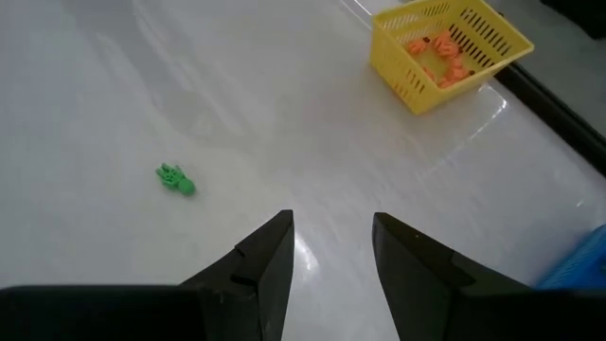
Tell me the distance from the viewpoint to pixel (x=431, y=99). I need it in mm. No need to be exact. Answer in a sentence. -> I'd say 308 mm.
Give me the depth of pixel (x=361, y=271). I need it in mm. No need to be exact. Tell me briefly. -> Somewhere near 262 mm.
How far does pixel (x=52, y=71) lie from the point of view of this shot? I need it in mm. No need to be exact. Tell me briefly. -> 296 mm or so.
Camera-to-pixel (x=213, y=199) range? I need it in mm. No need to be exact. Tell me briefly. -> Close to 268 mm.
